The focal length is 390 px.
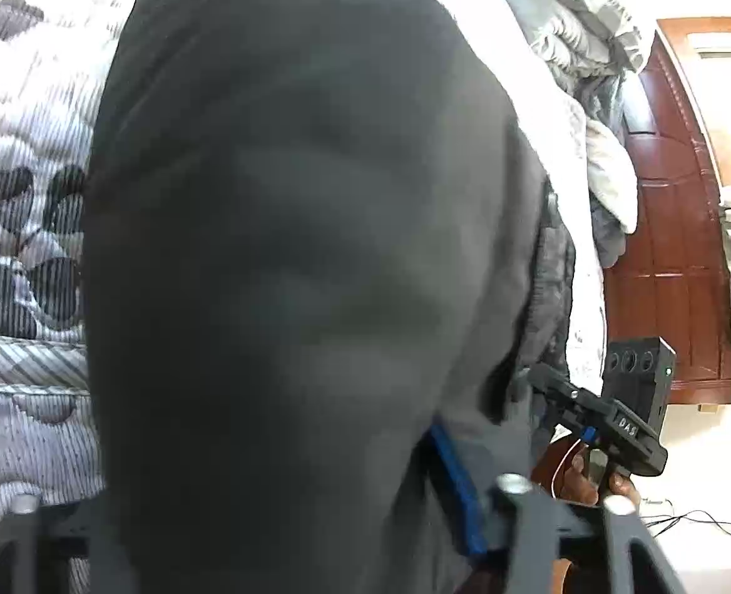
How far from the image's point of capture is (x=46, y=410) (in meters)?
0.078

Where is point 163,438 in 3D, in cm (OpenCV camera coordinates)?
(-3.4, 2.4, 5.5)

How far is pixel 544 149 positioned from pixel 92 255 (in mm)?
690

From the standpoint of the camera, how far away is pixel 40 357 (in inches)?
3.07

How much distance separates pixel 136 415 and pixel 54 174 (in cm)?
7.9

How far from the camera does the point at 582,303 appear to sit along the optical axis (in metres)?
0.765

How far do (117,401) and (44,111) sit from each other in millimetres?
92

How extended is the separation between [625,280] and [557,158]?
0.758 m

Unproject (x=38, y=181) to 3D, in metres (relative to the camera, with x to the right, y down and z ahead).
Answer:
(-0.091, -0.035, 0.076)

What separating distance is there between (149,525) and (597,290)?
116.6 centimetres

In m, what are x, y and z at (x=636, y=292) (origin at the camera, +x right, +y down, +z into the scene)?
(0.973, -0.029, 1.124)

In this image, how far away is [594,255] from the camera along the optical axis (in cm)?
99.3

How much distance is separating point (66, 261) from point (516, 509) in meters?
0.132

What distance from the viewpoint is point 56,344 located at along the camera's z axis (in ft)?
0.270

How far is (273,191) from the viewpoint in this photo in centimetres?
6.5

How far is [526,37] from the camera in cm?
76.6

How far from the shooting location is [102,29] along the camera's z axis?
86 mm

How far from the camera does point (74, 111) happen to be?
0.083 m
